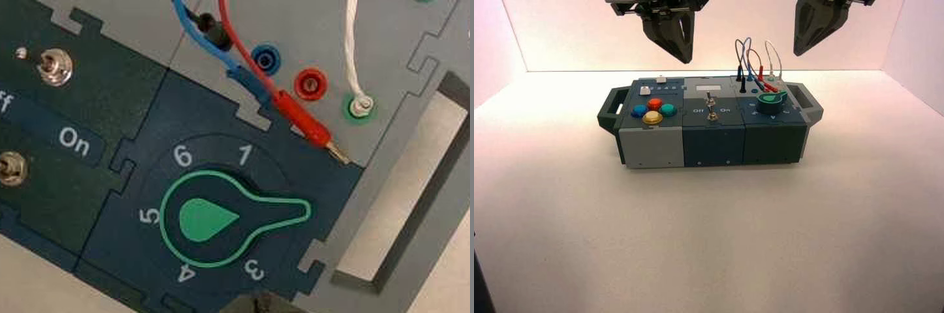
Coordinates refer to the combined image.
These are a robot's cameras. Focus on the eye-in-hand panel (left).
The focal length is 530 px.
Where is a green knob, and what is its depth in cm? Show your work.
Position in the image: (213, 219)
Opposite edges: (216, 267), (244, 186)
Size in the image = √((244 − 216)² + (267 − 186)²) = 86 px
Physical size ≈ 3.6 cm
Distance = focal length × physical size / size in the image = 530 × 3.6 / 86 = 22.2 cm
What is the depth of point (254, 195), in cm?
21.5
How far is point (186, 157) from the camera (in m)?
0.238
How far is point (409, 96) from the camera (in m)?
0.219
